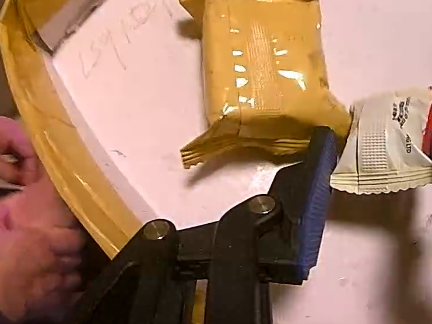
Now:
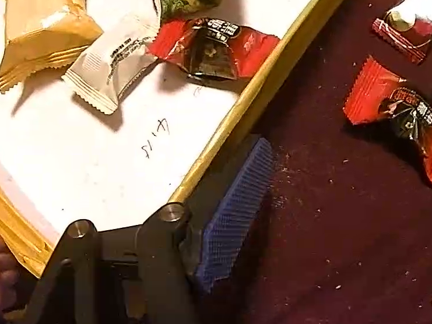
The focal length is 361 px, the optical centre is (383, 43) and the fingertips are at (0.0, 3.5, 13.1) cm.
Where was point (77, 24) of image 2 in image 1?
[327, 103]
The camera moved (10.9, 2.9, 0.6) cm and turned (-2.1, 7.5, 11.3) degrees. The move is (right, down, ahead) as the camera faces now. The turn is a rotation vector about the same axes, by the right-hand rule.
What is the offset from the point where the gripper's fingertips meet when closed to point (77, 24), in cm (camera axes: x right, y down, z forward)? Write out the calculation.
Same point in image 1: (327, 103)
Lens distortion: too large to triangulate
Estimated depth ≈ 12.1 cm
Right of the camera ≈ -14.0 cm
Down from the camera ≈ -0.9 cm
From the fingertips = (right, down, depth) - fingertips = (-14.0, -0.9, 12.1) - (0.0, 3.5, 13.1) = (-14.0, -4.4, -1.0) cm
Between the fingers? no
